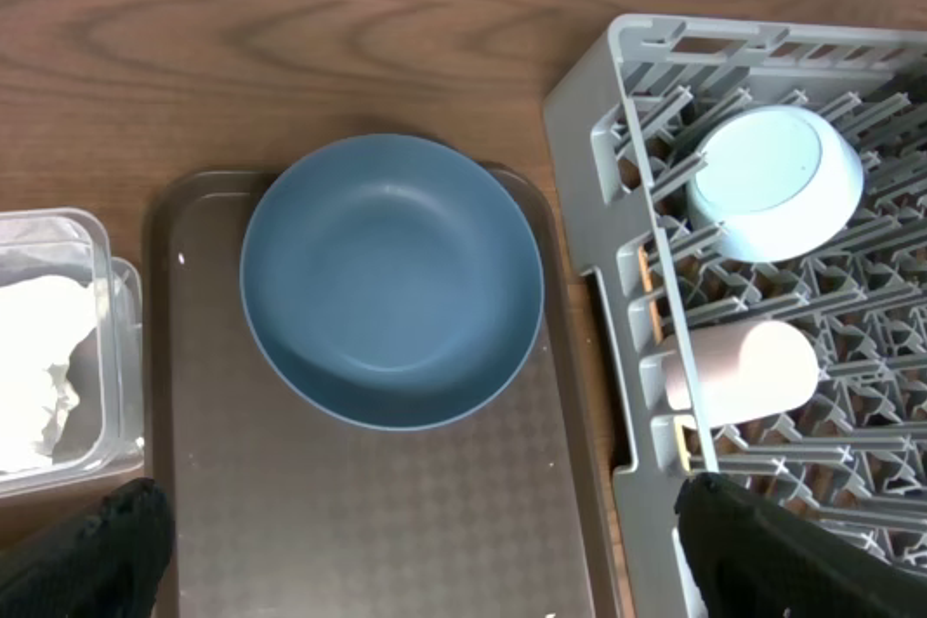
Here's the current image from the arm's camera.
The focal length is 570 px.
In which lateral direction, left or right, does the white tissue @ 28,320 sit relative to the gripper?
left
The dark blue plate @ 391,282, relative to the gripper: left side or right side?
left
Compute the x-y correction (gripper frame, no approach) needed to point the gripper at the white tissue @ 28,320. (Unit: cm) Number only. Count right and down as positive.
(-23.0, 7.9)
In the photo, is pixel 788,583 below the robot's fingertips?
yes
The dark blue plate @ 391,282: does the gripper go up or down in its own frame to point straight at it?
down
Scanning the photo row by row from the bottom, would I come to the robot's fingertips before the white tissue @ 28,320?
yes
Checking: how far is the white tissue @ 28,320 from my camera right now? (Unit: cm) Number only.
32.8
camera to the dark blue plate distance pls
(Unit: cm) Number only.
41.6
